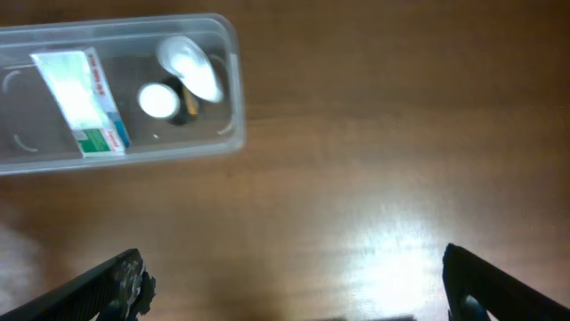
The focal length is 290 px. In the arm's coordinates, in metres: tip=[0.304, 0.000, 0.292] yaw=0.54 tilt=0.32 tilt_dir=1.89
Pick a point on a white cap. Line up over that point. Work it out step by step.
White cap: at (158, 101)
Going straight down, the gripper lands at: (267, 158)
Gap right in the picture ≈ -0.102 m
Gap up in the picture ≈ 0.066 m
Picture right, in the arm's axes = (cos(yaw), sin(yaw)) = (cos(0.54), sin(0.54)) = (0.858, 0.514)
Picture up, in the arm's axes = (-sin(yaw), cos(yaw)) = (-0.514, 0.858)
Move = gap right × picture right + gap up × picture up = -0.102 × (0.858, 0.514) + 0.066 × (-0.514, 0.858) = (-0.121, 0.004) m
New position = tip + move = (0.304, 0.000) + (-0.121, 0.004) = (0.183, 0.004) m
Distance to move = √((-0.121)² + 0.004²) = 0.121 m
Lined up already (within 0.02 m)? 0.121 ≥ 0.02, so no
